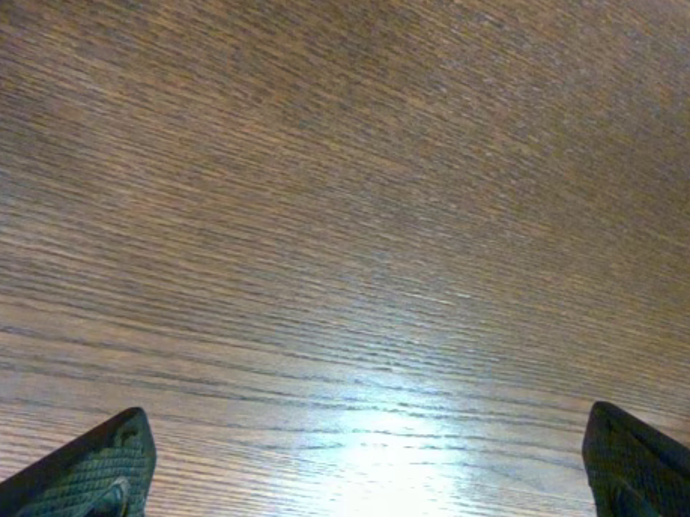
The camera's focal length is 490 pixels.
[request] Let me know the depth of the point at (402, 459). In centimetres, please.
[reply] approx. 17.0 centimetres
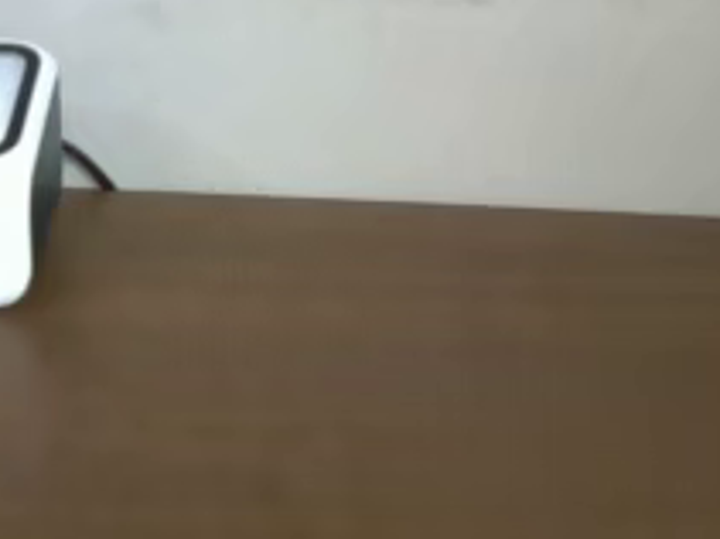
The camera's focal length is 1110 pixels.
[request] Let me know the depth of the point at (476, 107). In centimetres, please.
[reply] approx. 61.1 centimetres
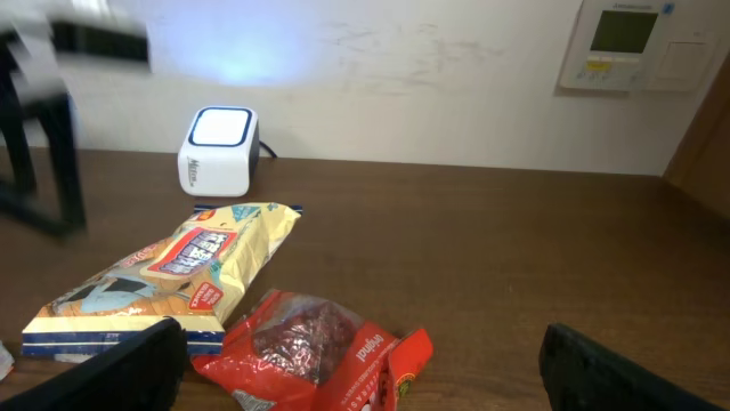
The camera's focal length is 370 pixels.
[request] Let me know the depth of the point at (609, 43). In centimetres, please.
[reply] approx. 52.3 centimetres
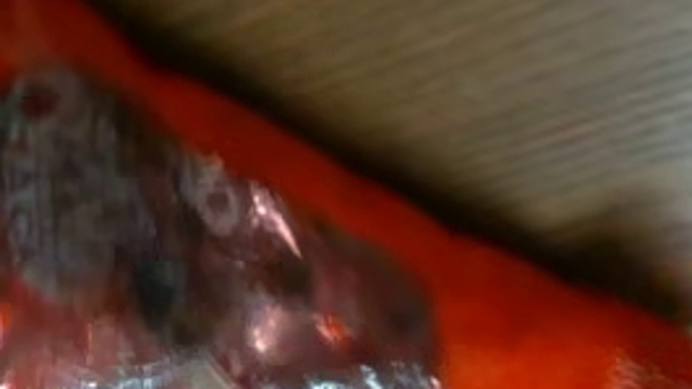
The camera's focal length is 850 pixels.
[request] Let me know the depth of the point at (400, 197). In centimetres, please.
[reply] approx. 13.5 centimetres
